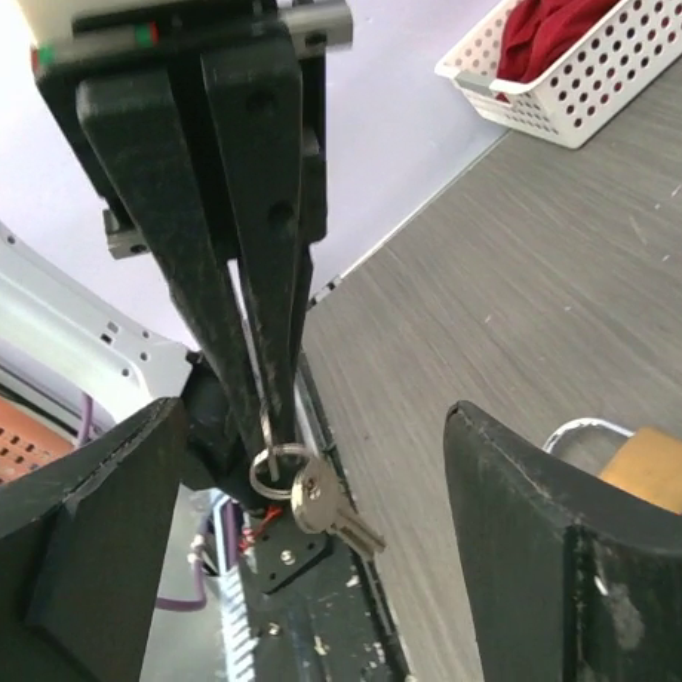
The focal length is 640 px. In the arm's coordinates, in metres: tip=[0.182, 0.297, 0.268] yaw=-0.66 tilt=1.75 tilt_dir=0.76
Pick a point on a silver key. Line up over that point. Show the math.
Silver key: pixel (332, 516)
Going straight down, the gripper lands: below the picture
Error right in the picture ≈ -0.024 m
Error up in the picture ≈ 0.007 m
Picture right, in the arm's axes = (cos(yaw), sin(yaw)) = (cos(-0.66), sin(-0.66)) = (0.790, -0.613)
Picture up, in the arm's axes = (-sin(yaw), cos(yaw)) = (0.613, 0.790)
Move = error right × picture right + error up × picture up = -0.024 × (0.790, -0.613) + 0.007 × (0.613, 0.790) = (-0.015, 0.020) m
Target = tip + move = (0.182, 0.297) + (-0.015, 0.020) = (0.167, 0.317) m
Length of the move = √((-0.015)² + 0.020²) = 0.025 m
Already lined up (within 0.02 m)? 0.025 ≥ 0.02, so no
